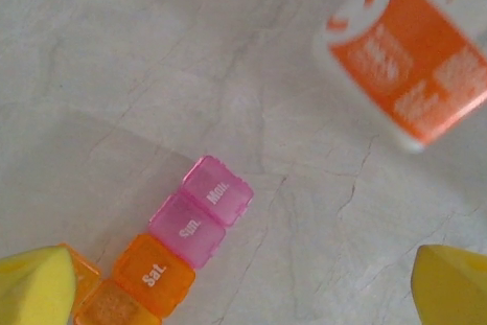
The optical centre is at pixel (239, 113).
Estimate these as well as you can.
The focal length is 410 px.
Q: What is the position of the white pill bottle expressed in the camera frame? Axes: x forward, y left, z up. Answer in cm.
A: (8.4, -4.7, 2.1)
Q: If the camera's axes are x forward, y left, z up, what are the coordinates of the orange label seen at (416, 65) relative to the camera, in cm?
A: (9.1, -3.9, 1.1)
